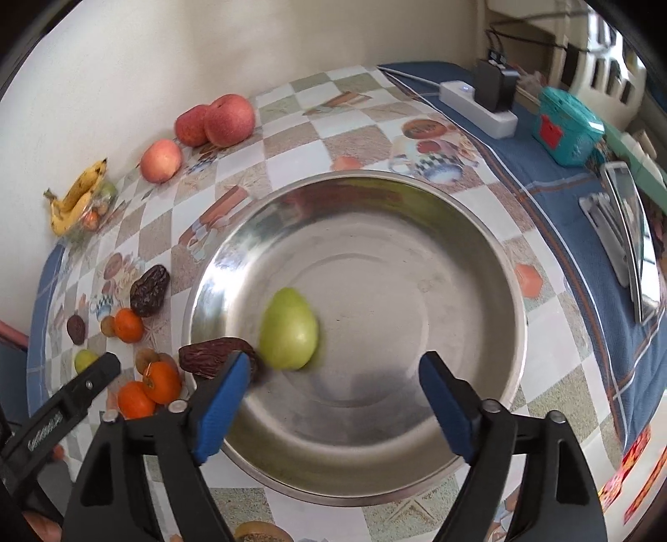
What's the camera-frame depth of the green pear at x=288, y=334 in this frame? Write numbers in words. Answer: Fifteen centimetres.
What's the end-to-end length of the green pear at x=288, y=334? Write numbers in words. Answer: Five centimetres.
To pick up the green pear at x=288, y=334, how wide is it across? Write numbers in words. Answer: Four centimetres.
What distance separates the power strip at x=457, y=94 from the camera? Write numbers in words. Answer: Twenty-four centimetres.
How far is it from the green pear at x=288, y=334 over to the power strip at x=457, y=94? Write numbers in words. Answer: Thirty-six centimetres.
